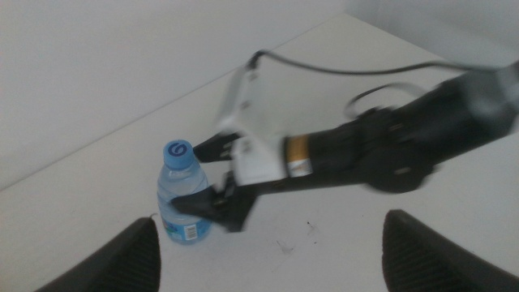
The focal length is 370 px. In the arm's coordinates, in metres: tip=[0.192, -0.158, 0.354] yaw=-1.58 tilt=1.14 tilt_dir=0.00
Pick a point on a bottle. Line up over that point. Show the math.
Bottle: at (182, 180)
Spot straight below the gripper: below the image
Offset right in the image ≈ -0.096 m
Offset up in the image ≈ 0.189 m
Image right, in the arm's axes = (cos(yaw), sin(yaw)) = (cos(-1.58), sin(-1.58)) = (-0.009, -1.000)
Image up, in the arm's axes = (-sin(yaw), cos(yaw)) = (1.000, -0.009)
Move = offset right × image right + offset up × image up = -0.096 × (-0.009, -1.000) + 0.189 × (1.000, -0.009) = (0.190, 0.094) m
Goal = tip + move = (0.192, -0.158) + (0.190, 0.094) = (0.382, -0.064) m
Distance to move = √(0.190² + 0.094²) = 0.212 m
Lined up to begin with (within 0.02 m)? 0.212 ≥ 0.02, so no
